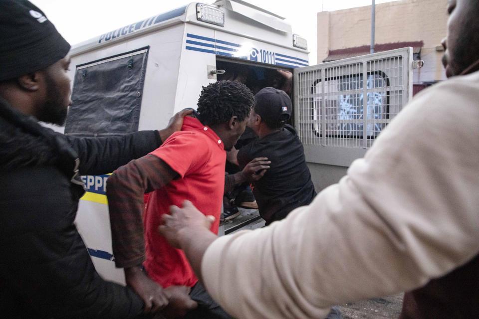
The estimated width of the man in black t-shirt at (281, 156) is 0.38 meters.
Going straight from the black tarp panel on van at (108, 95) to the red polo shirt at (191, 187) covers 1.16 meters.
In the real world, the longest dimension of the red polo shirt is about 0.62 meters.
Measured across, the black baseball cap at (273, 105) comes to 0.20 meters.
